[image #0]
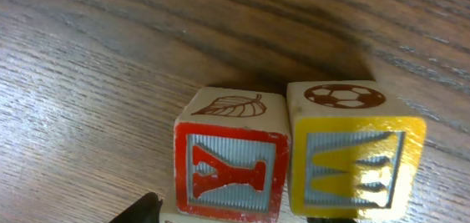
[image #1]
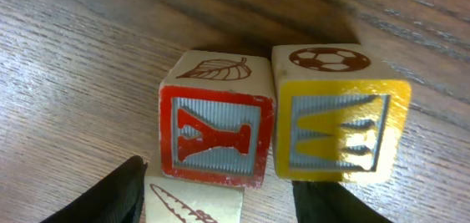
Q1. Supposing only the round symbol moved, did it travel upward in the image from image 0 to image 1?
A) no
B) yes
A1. B)

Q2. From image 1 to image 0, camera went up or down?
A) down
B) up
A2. B)

